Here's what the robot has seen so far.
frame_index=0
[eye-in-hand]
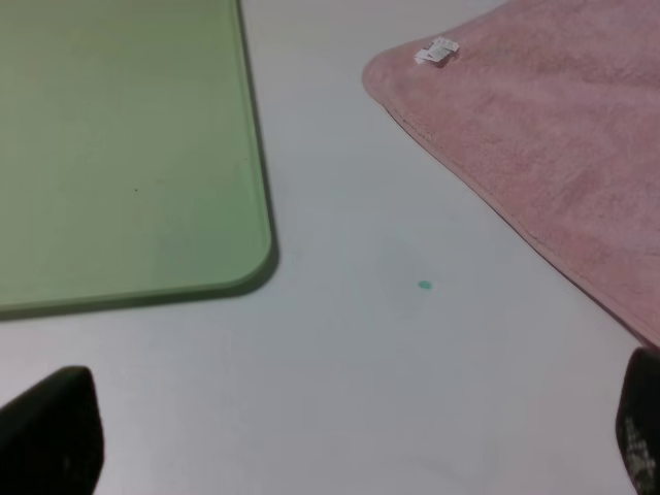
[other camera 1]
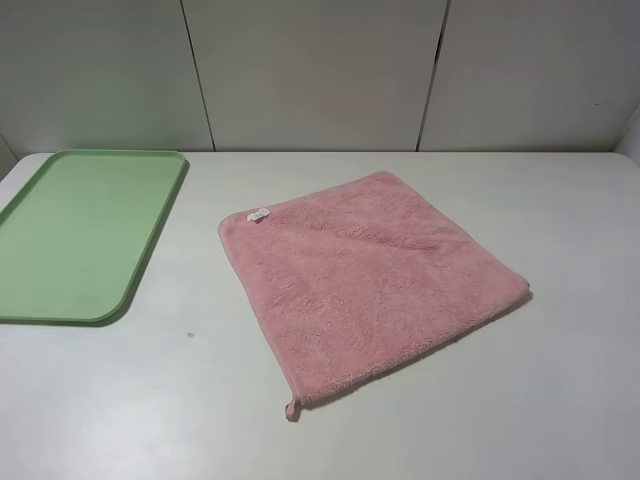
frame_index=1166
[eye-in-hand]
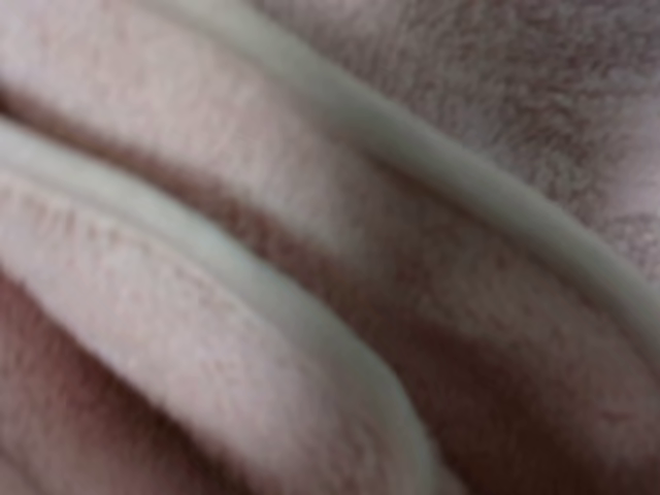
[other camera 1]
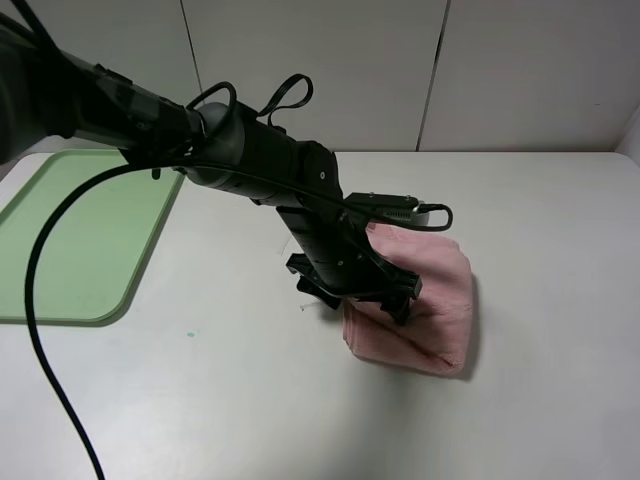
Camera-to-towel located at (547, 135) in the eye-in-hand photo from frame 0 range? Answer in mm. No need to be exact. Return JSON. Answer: {"result_mm": 460}
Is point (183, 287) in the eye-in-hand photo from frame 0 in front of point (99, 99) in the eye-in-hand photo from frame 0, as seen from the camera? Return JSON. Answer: {"result": true}
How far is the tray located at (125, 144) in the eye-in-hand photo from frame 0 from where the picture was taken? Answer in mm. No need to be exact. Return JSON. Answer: {"result_mm": 431}
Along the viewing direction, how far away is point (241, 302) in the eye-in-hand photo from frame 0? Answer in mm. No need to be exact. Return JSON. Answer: {"result_mm": 378}
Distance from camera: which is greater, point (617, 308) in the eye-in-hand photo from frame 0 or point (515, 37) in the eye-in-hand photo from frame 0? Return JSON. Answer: {"result": "point (515, 37) in the eye-in-hand photo from frame 0"}
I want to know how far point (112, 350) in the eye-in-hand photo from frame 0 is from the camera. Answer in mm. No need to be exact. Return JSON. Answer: {"result_mm": 356}
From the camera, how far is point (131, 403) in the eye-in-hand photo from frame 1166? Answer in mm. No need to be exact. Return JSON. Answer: {"result_mm": 103}
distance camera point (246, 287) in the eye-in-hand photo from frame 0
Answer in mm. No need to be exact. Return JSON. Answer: {"result_mm": 383}
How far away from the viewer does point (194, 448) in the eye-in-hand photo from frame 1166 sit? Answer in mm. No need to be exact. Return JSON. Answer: {"result_mm": 100}
